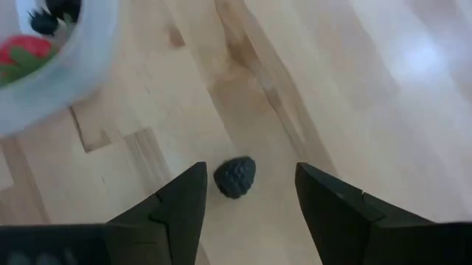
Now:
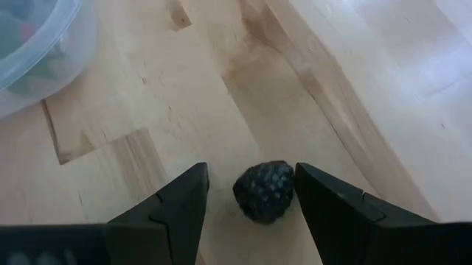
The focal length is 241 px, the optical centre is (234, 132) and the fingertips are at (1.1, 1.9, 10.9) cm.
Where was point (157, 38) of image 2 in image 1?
[158, 55]
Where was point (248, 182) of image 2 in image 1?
[224, 172]
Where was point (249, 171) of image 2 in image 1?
[224, 165]
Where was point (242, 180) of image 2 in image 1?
[219, 170]
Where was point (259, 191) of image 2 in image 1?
[231, 178]
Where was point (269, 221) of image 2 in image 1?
[237, 197]
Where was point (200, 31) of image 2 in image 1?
[192, 51]
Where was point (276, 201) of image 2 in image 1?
[242, 184]
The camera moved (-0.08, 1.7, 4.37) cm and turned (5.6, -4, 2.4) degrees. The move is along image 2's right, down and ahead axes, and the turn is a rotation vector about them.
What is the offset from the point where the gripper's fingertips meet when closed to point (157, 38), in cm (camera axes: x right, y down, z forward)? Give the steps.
In image 1: (158, 55)
Lens distortion: small
With the camera's turn undone = (158, 55) rotated by (-5.6, 4, -2.4) degrees = (175, 84)
Shift in y = 84 − 38 = 46 px
Pixels from centre = 84 − 132 = -48 px
Depth = (focal length × move down − pixels from centre × move ahead) / shift = (241 × 1.7 − (-48) × 4.37) / 46 = (409.7 − (-209.76)) / 46 = 619.46 / 46 = 13.5 cm
Right of the camera = (x − centre x) × depth / focal length = (157 − 234) × 13.5 / 241 = -4.3 cm
Down from the camera = (y − centre y) × depth / focal length = (38 − 132) × 13.5 / 241 = -5.3 cm
Offset = (right, down, depth) − fingertips = (-4.3, -5.3, 13.5) − (1.1, 1.9, 10.9) = (-5.4, -7.2, 2.6) cm
Is that point where the fingertips would close? no
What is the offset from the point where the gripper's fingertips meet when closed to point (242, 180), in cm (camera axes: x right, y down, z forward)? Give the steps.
In image 1: (219, 170)
Lens distortion: small
With the camera's turn undone = (219, 170) rotated by (-5.6, 4, -2.4) degrees = (238, 195)
Shift in y = 195 − 180 = 15 px
Pixels from centre = 195 − 132 = 63 px
Depth = (focal length × move down − pixels from centre × move ahead) / shift = (241 × 1.7 − 63 × 4.37) / 15 = (409.7 − 275.31) / 15 = 134.39 / 15 = 9.0 cm
Right of the camera = (x − centre x) × depth / focal length = (242 − 234) × 9.0 / 241 = 0.3 cm
Down from the camera = (y − centre y) × depth / focal length = (180 − 132) × 9.0 / 241 = 1.8 cm
Offset = (right, down, depth) − fingertips = (0.3, 1.8, 9.0) − (1.1, 1.9, 10.9) = (-0.8, -0.1, -1.9) cm
Is that point where the fingertips would close? yes
